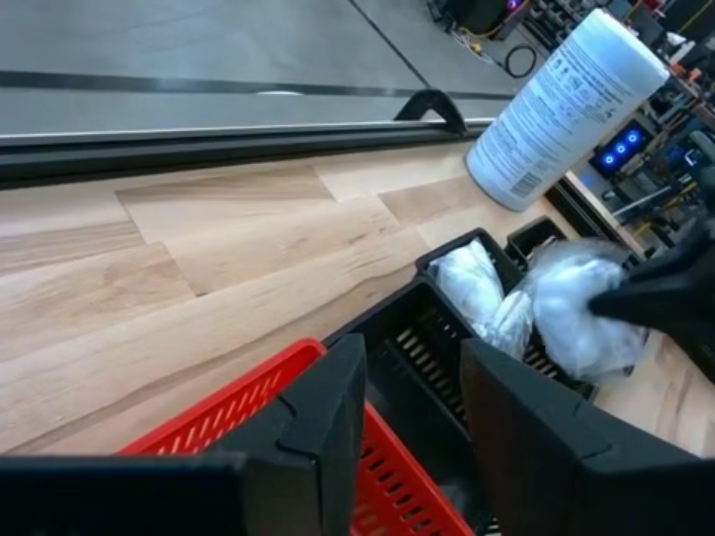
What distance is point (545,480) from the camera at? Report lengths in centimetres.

6.5 centimetres

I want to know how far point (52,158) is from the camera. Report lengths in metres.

0.277 metres

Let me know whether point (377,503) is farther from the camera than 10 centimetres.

Yep

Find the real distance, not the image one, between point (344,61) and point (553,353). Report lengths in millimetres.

2996 millimetres

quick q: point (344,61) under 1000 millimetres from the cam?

Nope

